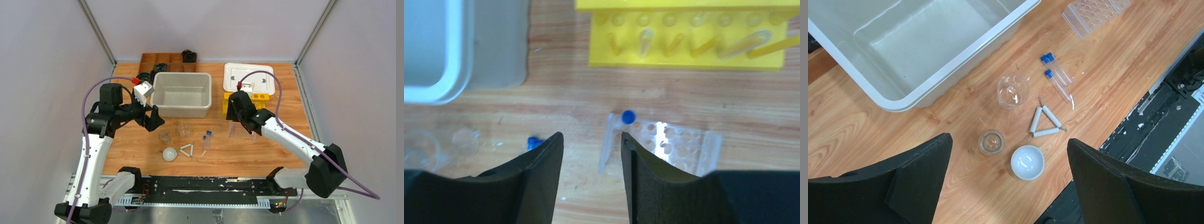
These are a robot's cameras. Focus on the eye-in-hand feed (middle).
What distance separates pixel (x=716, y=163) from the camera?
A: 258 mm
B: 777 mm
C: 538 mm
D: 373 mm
A: 258 mm
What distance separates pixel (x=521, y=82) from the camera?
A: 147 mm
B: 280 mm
B: 280 mm
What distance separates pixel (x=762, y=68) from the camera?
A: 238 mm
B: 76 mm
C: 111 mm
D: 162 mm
A: 238 mm
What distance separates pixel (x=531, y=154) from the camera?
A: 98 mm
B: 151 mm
A: 98 mm
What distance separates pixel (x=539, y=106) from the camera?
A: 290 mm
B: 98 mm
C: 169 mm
A: 290 mm
